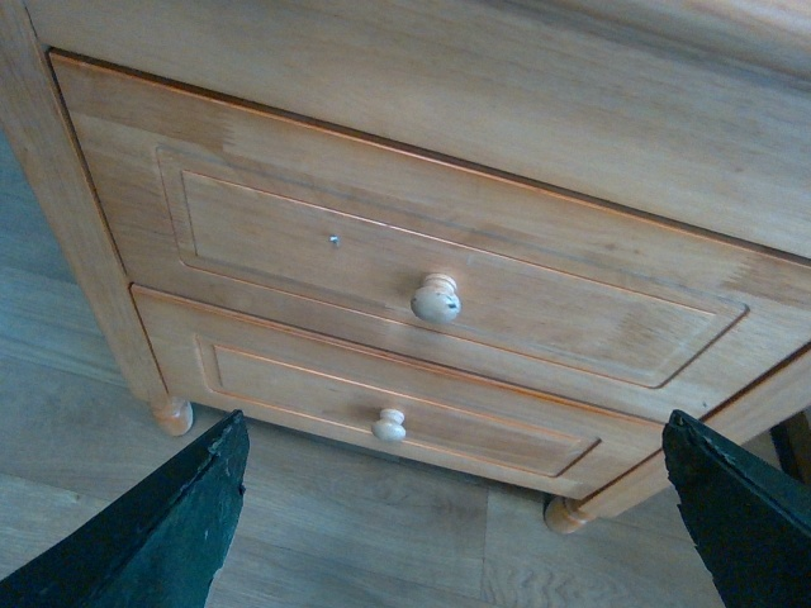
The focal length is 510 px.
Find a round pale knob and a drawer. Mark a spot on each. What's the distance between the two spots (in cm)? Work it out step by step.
Round pale knob: at (435, 303), depth ≈ 24.5 cm
Drawer: at (292, 376), depth ≈ 36.3 cm
Offset in the image plane ≈ 10.9 cm
Depth offset = 36.3 - 24.5 = 11.8 cm
Distance = sqrt(offset in the image plane^2 + depth offset^2) = sqrt(10.9^2 + 11.8^2) = 16.1 cm
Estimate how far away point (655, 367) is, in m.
0.280
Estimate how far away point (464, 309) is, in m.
0.272
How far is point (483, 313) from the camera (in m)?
0.272
